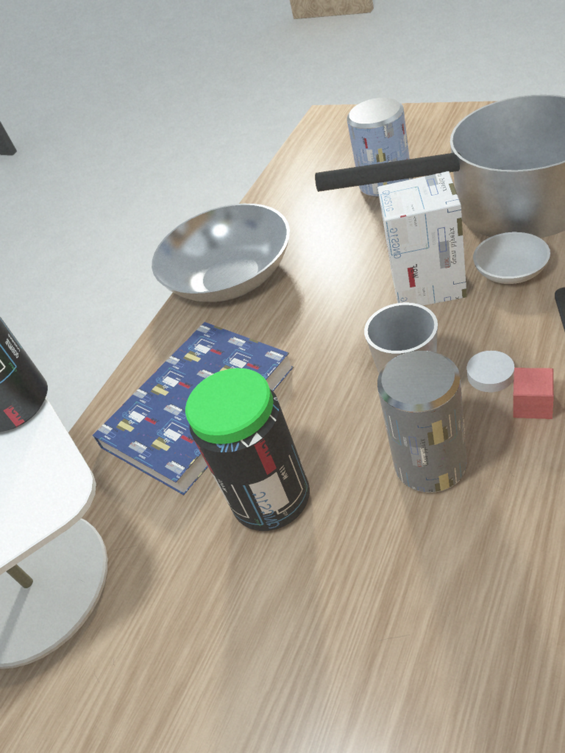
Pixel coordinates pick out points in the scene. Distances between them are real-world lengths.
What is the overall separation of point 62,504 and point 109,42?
4.141m

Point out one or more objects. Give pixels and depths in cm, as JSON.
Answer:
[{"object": "cap", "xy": [491, 370], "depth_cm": 68.3}, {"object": "block", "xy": [533, 393], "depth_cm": 62.6}]

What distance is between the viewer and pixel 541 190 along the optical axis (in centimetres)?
77.0

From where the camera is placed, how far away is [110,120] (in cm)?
324.0

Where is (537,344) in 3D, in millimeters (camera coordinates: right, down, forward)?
(261, -33, 709)

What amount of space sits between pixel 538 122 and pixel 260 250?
38.9 centimetres

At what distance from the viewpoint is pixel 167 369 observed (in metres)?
0.783

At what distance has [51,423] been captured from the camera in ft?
1.833

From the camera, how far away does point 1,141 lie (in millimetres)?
3186

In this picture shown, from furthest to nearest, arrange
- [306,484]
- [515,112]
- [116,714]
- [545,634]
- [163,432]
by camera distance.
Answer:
[515,112], [163,432], [306,484], [116,714], [545,634]

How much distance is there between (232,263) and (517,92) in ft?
6.744

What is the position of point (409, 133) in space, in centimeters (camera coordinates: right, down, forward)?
(19.3, -37.0, 105.3)

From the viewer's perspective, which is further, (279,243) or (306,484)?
(279,243)

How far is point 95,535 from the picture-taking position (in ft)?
2.190

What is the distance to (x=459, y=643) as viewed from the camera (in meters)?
0.526

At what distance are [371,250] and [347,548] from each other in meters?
0.420

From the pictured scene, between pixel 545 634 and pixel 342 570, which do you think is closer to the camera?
pixel 545 634

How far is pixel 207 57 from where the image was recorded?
3484 mm
